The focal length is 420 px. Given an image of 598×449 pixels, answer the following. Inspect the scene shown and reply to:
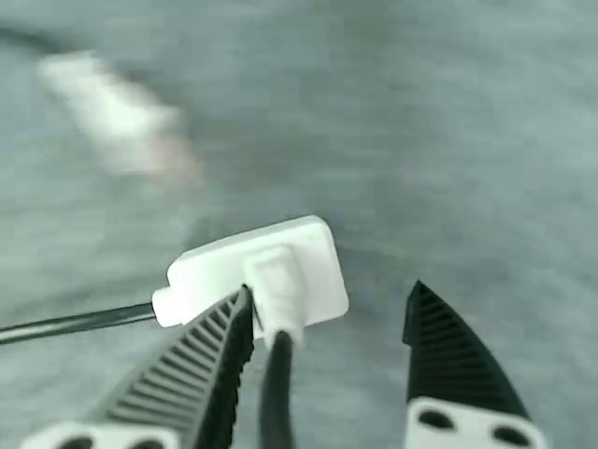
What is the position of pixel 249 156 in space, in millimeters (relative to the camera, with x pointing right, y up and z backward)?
(-15, 21, -130)

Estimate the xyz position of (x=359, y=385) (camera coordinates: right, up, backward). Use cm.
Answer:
(2.1, -5.4, -14.4)

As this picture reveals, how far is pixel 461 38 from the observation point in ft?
0.416

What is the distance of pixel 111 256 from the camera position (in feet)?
0.439

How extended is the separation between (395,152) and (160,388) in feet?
0.305

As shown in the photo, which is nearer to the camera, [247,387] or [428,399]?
[428,399]

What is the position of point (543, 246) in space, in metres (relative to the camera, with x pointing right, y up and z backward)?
(0.079, -0.007, -0.138)

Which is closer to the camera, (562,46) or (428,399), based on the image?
(428,399)

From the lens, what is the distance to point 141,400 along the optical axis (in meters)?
0.081

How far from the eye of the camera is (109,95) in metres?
0.125

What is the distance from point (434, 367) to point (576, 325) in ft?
0.282

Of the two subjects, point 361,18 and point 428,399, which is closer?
point 428,399

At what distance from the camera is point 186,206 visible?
0.432ft

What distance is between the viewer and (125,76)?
12.4 centimetres

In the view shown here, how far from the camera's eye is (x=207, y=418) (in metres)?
0.079

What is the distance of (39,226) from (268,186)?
0.072 m

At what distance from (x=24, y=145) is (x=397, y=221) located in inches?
4.56

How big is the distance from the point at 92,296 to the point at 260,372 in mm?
60

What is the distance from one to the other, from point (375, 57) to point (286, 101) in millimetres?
29

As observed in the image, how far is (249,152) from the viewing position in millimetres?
130

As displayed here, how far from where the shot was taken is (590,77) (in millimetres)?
130
